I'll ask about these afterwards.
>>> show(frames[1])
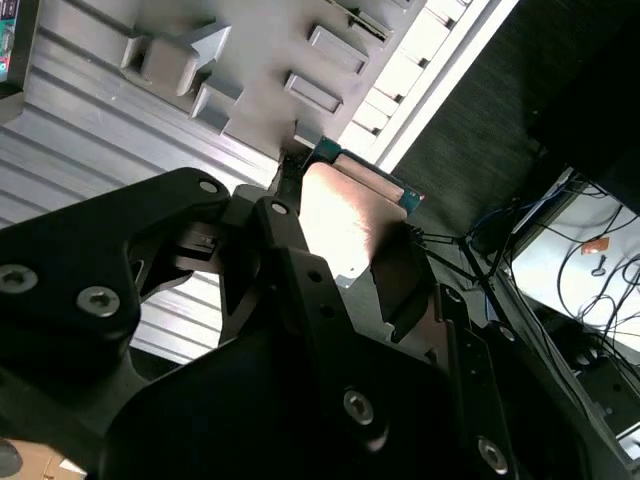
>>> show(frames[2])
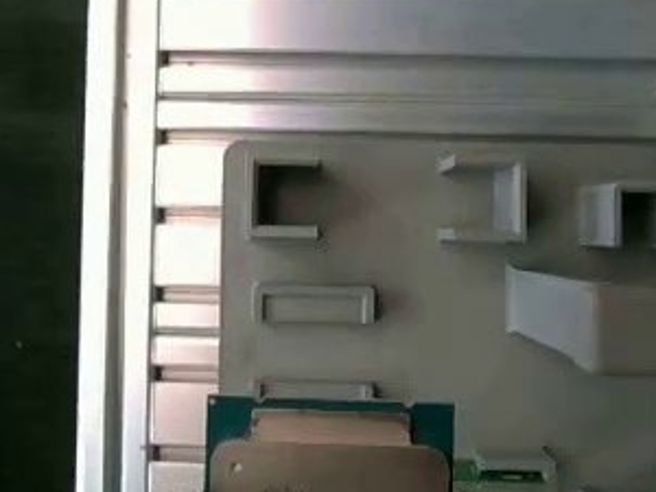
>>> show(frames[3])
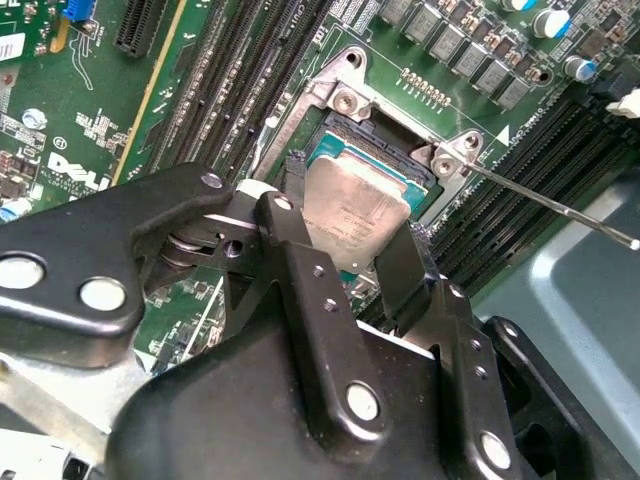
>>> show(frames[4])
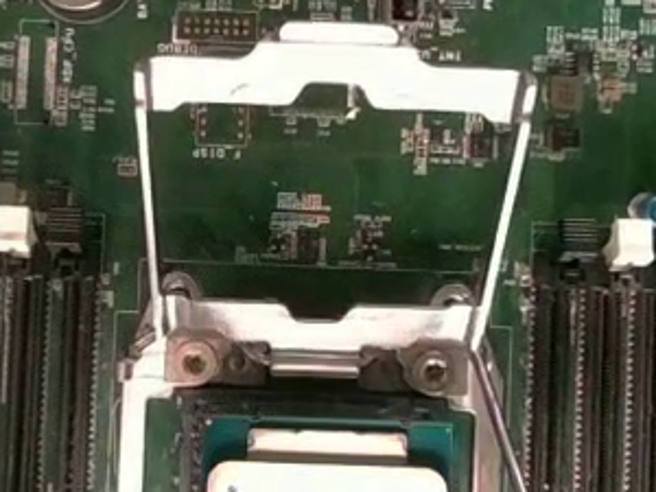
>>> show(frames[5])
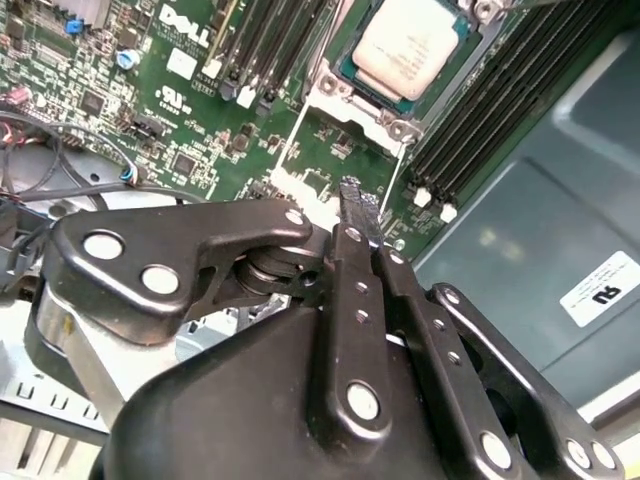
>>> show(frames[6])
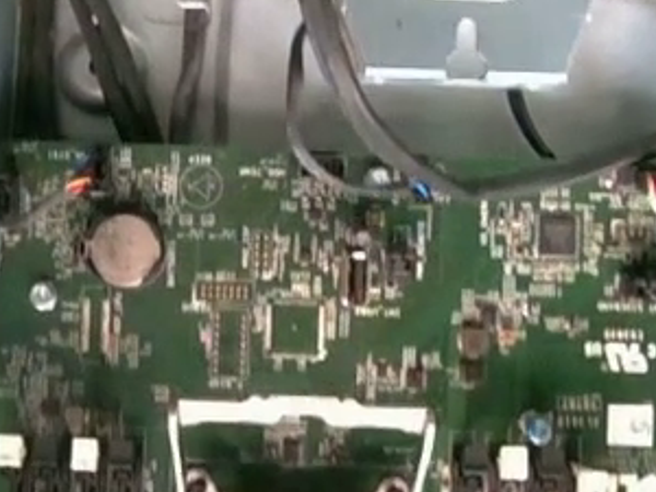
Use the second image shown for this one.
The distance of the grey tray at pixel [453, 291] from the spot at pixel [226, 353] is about 11.6 centimeters.
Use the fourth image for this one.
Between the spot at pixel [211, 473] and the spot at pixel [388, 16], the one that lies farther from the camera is the spot at pixel [388, 16].
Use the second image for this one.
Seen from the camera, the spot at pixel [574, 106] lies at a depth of 44.1 centimeters.
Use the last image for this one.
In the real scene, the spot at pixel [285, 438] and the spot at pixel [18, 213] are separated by 9.9 centimeters, point to point.
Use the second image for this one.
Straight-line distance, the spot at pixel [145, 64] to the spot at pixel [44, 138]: 89.2 centimeters.
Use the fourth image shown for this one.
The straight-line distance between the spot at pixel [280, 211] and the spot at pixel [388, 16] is 4.5 centimeters.
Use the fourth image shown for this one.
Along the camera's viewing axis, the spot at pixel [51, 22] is 17.2 centimeters out.
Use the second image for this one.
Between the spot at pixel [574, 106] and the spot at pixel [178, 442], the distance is 26.1 centimeters.
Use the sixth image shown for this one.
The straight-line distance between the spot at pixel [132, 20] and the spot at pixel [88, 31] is 1.7 centimeters.
